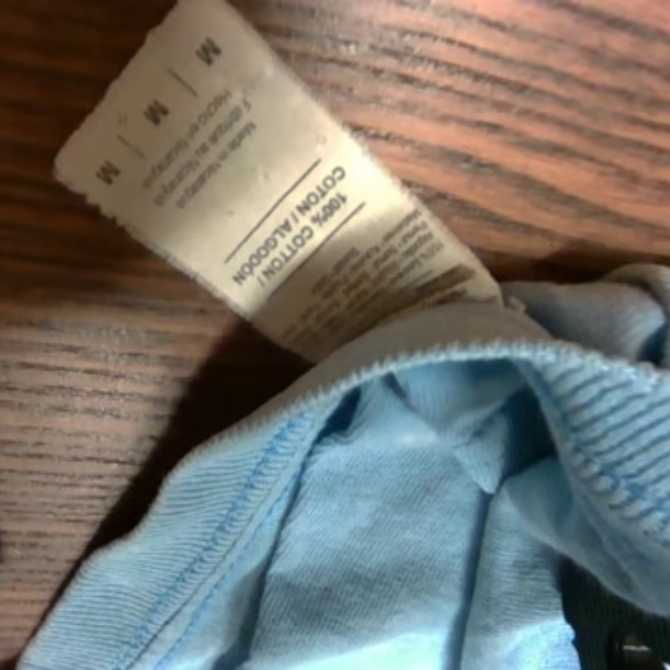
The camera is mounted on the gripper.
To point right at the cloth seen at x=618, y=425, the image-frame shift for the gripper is up.
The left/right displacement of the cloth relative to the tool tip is 3.7 cm right.
